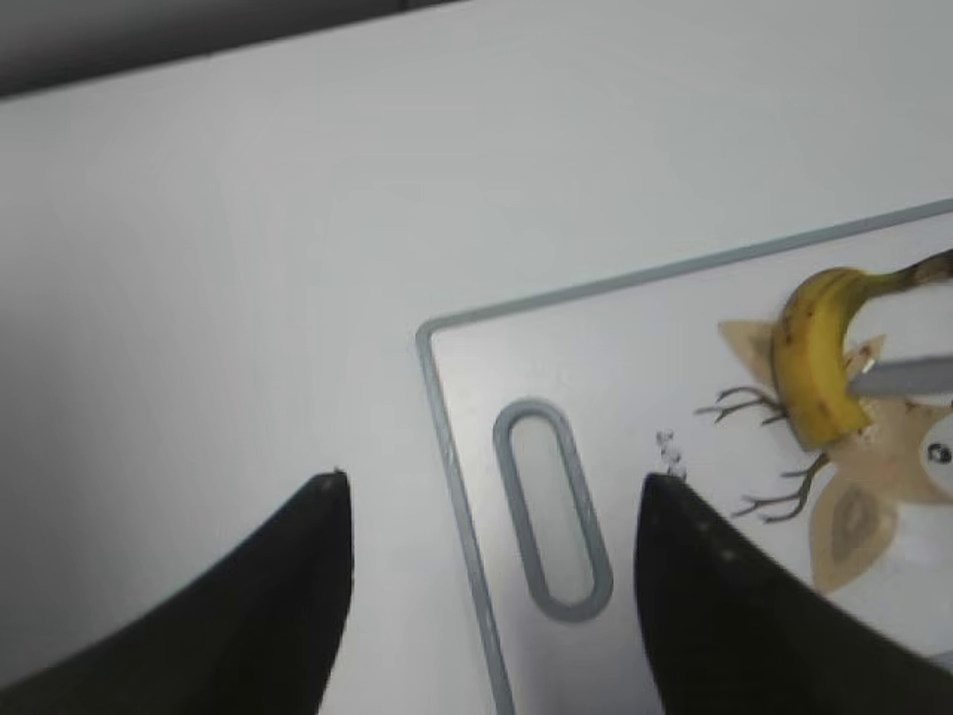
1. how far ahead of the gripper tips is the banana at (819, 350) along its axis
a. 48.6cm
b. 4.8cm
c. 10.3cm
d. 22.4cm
d.
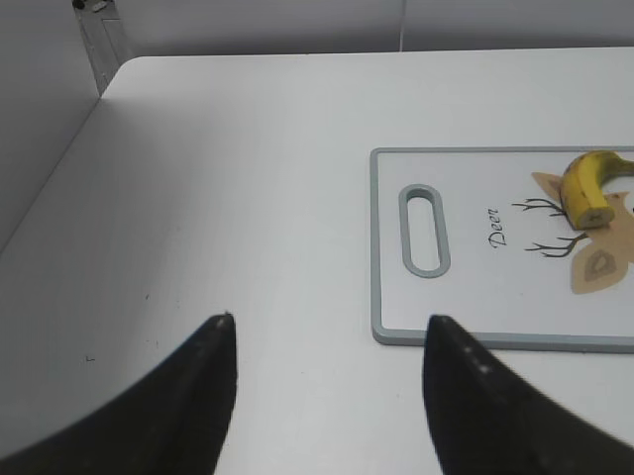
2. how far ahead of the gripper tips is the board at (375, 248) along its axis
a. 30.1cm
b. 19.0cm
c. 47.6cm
a.
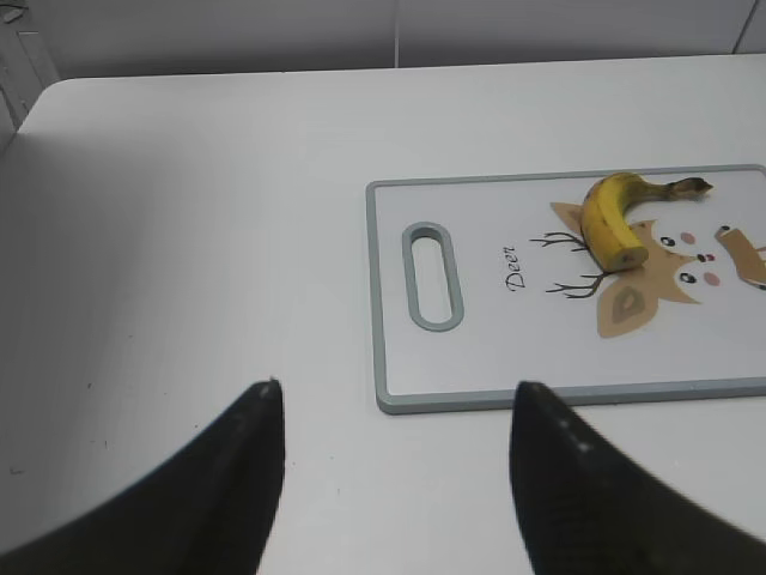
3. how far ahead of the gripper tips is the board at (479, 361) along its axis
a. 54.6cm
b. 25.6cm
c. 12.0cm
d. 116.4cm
b.
